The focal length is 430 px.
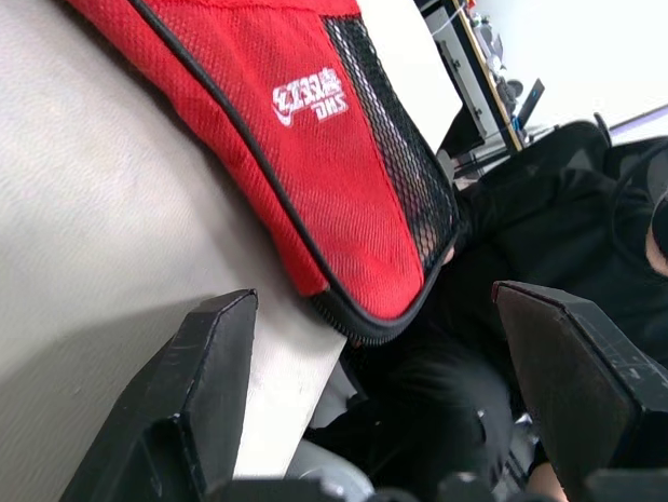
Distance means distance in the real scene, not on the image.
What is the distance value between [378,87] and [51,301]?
0.16 metres

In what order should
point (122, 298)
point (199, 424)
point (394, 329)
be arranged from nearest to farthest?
point (199, 424), point (122, 298), point (394, 329)

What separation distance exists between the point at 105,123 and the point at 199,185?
0.03m

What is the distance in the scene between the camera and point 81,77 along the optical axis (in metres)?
0.09

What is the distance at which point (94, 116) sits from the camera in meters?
0.09

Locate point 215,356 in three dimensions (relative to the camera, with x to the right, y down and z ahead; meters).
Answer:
(-0.020, 0.018, 0.073)

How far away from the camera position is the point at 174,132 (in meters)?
0.11

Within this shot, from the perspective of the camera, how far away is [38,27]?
89 millimetres

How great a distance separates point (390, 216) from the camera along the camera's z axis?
0.17m

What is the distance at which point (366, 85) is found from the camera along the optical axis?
0.620 feet

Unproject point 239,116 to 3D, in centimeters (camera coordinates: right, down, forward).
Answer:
(-2.4, -3.4, 10.7)

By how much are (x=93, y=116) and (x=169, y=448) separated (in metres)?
0.07

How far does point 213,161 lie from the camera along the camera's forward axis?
4.70 inches

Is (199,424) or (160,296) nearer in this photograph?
(199,424)

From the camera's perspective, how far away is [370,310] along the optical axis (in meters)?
0.13

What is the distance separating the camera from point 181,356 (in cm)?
7.0

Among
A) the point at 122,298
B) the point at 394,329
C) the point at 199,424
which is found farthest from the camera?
the point at 394,329

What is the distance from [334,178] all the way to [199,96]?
0.05 meters

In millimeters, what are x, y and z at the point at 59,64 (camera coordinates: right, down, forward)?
(-59, -40, 91)

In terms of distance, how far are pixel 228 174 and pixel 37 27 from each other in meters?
0.05

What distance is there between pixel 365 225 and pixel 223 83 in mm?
65

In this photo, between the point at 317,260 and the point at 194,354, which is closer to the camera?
the point at 194,354

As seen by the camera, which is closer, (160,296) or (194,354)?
(194,354)
